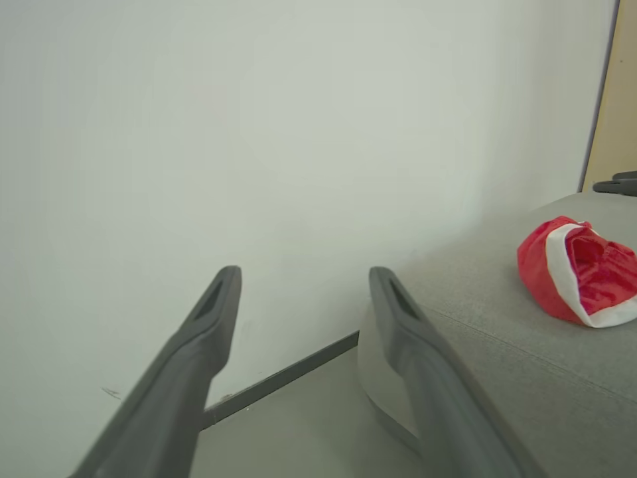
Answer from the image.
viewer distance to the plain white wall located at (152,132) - 52.1 centimeters.
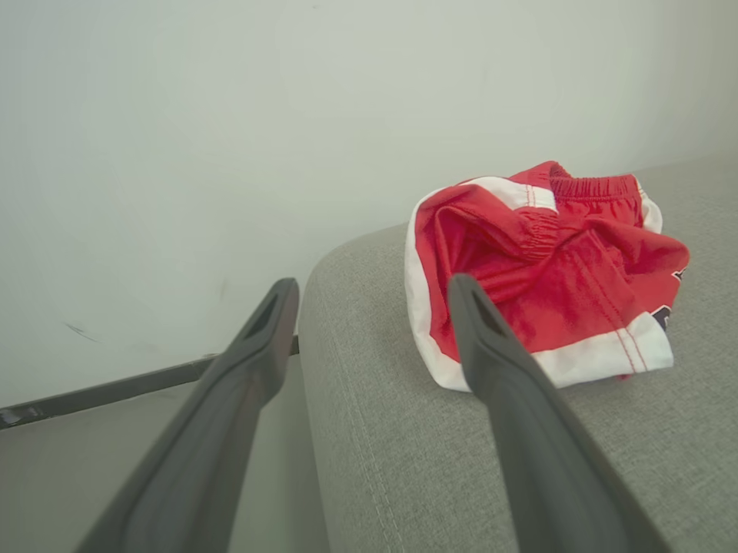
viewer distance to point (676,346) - 23.1 centimeters.
